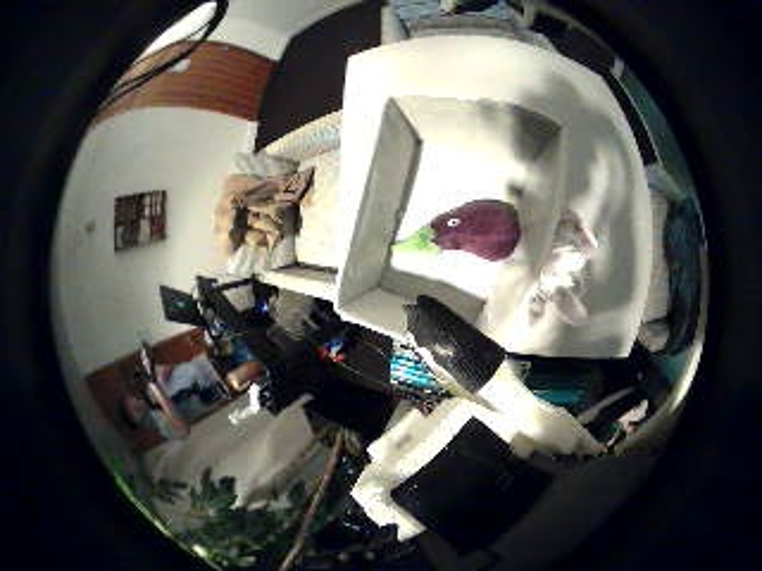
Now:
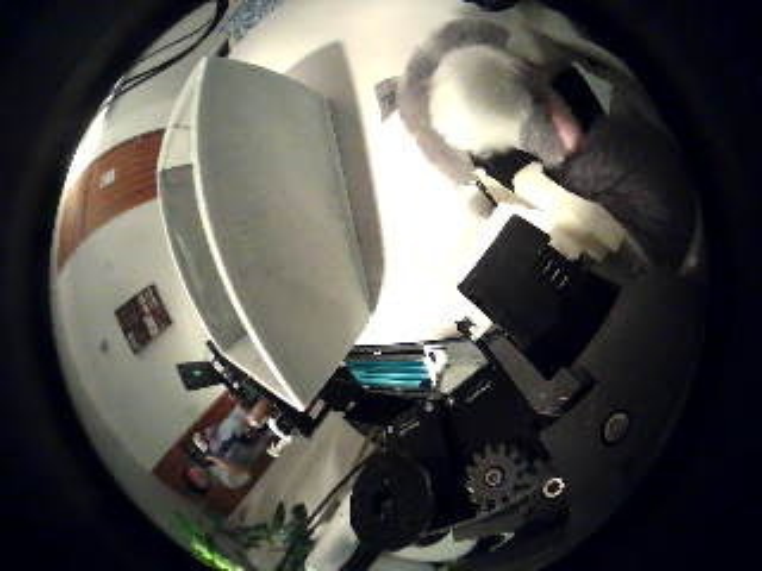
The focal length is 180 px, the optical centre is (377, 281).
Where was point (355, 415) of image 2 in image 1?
[317, 407]
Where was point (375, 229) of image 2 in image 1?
hidden
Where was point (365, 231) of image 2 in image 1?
hidden
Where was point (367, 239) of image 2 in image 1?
hidden
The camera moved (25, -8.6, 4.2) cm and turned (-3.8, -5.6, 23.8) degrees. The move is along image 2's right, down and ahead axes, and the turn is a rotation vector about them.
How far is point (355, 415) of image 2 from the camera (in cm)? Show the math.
Match in image 1: (317, 407)
Lens distortion: too large to triangulate
Depth ≈ 128.1 cm
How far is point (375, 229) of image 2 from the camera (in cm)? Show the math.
Match in image 1: hidden, so can't triangulate
Depth ≈ 21.2 cm
